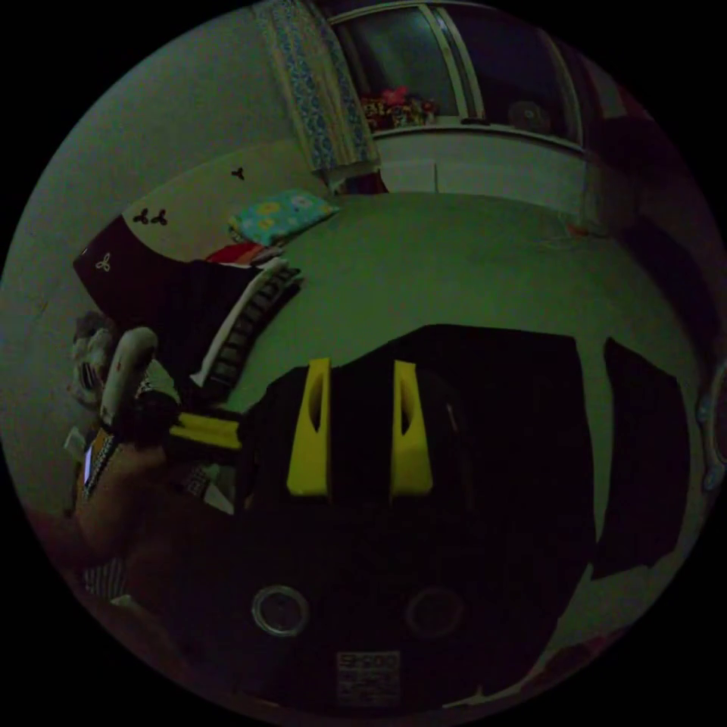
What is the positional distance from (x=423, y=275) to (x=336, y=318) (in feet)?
0.887

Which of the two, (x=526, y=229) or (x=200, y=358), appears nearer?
(x=200, y=358)

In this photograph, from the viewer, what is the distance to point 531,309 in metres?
0.382

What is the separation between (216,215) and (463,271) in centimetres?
149.5

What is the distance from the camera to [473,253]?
0.568 m

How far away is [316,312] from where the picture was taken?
0.541 metres

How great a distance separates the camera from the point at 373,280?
576mm

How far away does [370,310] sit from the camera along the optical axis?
0.494 metres

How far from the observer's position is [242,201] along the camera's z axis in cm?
104.0

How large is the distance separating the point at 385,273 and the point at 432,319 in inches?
9.83

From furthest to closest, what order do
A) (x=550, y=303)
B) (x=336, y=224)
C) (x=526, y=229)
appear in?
(x=336, y=224) → (x=526, y=229) → (x=550, y=303)

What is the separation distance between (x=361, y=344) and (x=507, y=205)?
4.512ft

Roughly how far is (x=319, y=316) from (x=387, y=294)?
183mm

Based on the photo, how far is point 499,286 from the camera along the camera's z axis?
17.67 inches

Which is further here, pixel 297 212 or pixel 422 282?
pixel 297 212

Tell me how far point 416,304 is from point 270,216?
115.9 centimetres

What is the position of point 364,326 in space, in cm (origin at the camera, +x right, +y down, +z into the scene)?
(-0.5, -10.0, 46.7)

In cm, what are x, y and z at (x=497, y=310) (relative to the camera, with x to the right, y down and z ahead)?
(28.9, -13.3, 40.4)

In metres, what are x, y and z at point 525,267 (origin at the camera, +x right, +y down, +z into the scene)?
(0.471, -0.306, 0.478)

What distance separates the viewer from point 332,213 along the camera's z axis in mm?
1202

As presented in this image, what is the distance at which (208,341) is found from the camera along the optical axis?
0.436 metres

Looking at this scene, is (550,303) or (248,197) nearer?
(550,303)

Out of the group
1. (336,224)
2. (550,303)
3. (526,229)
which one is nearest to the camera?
(550,303)
